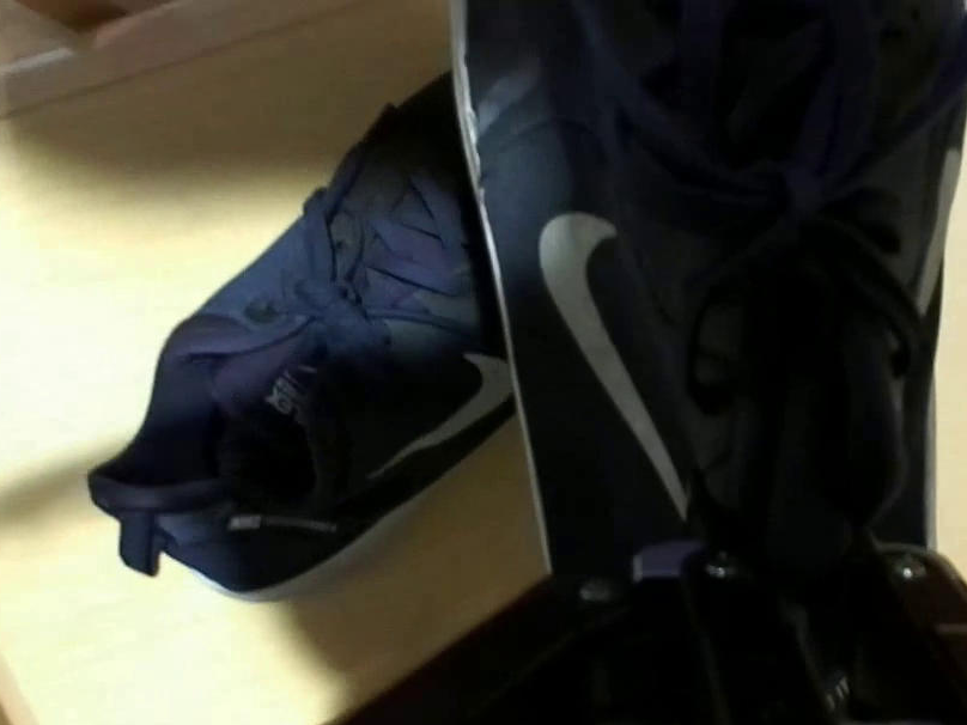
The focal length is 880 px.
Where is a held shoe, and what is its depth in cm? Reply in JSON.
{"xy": [332, 396], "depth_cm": 33.3}
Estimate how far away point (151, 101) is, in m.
0.37
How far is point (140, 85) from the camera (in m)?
0.37
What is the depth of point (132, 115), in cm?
37.2
